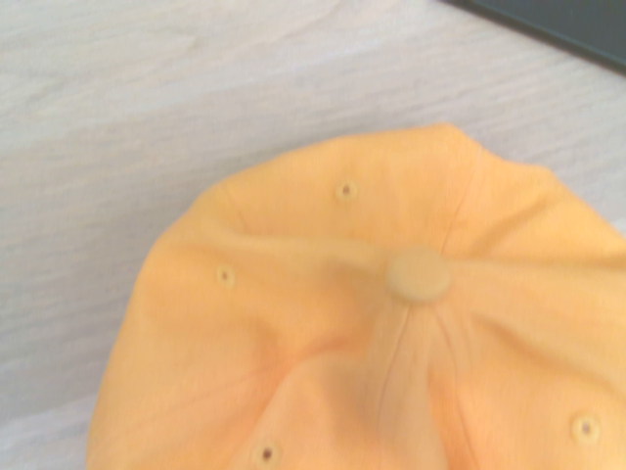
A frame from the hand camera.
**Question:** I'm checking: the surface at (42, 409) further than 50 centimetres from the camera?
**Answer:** No.

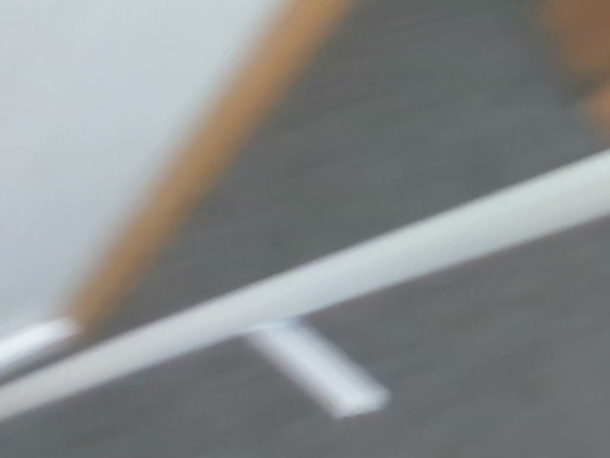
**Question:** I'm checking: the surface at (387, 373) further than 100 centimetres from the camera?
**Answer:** Yes.

